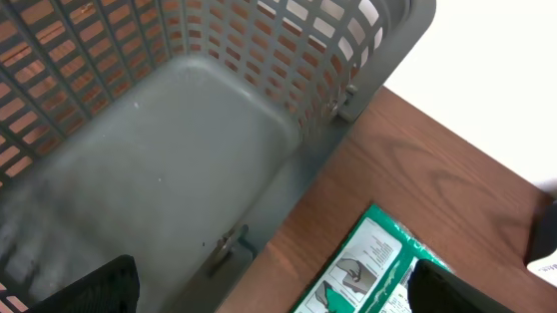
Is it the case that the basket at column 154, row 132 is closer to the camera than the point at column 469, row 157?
Yes.

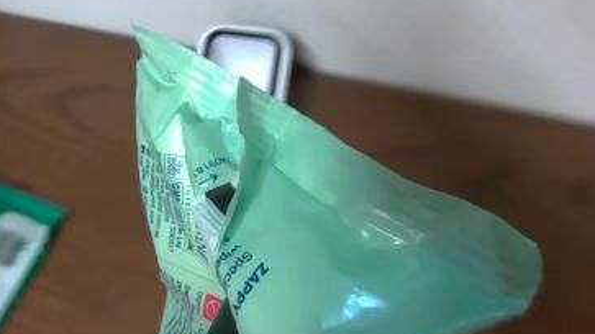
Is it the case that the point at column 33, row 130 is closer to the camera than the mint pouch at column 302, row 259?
No.

